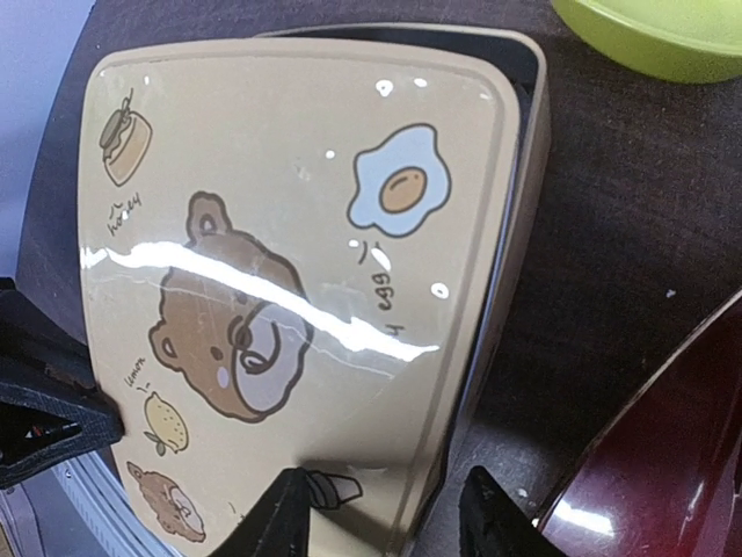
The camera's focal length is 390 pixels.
**Question:** State the distance between the gripper fingertips and the lime green bowl at (634, 35).
**Answer:** Approx. 136 mm.

**Question:** Calculate the gripper-frame translation, excluding approach, that aligns the gripper with the lid at (286, 258).
**Answer:** 20 mm left, 58 mm up.

**Question:** how far do the fingers have to go forward to get to the lid at (286, 258)
**Answer:** Approx. 12 mm.

